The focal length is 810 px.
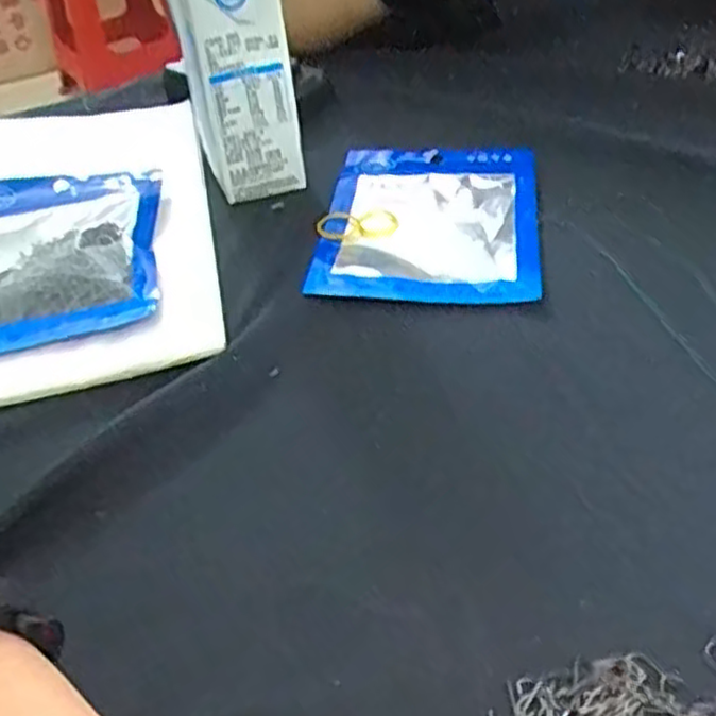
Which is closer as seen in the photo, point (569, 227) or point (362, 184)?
point (569, 227)

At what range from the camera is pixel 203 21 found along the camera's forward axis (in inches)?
13.24

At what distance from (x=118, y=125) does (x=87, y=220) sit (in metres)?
0.146

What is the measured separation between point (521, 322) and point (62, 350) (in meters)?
0.182

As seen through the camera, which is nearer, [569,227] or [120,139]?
[569,227]

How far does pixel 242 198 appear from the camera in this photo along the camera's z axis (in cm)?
40.2

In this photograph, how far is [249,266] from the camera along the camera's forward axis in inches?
13.90

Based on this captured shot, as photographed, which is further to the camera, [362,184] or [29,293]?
[362,184]

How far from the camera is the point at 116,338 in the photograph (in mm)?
321

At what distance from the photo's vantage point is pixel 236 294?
0.338m

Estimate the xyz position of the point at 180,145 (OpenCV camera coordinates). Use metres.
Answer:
(-0.122, -0.146, 0.553)

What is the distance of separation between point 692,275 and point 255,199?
8.22 inches

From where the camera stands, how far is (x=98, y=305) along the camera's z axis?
33.6 cm

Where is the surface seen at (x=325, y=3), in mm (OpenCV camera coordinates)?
(-20, -220, 497)

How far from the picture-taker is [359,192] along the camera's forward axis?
1.296 ft

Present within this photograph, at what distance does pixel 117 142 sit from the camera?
483 mm

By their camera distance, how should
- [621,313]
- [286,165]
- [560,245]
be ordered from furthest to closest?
[286,165] → [560,245] → [621,313]

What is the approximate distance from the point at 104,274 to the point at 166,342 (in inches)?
1.55

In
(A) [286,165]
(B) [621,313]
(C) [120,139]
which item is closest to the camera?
(B) [621,313]

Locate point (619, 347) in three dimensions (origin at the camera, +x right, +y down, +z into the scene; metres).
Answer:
(0.102, -0.004, 0.311)

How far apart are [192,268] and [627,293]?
21.9 centimetres

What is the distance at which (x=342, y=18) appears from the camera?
513 millimetres

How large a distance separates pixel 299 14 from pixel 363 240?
0.187m
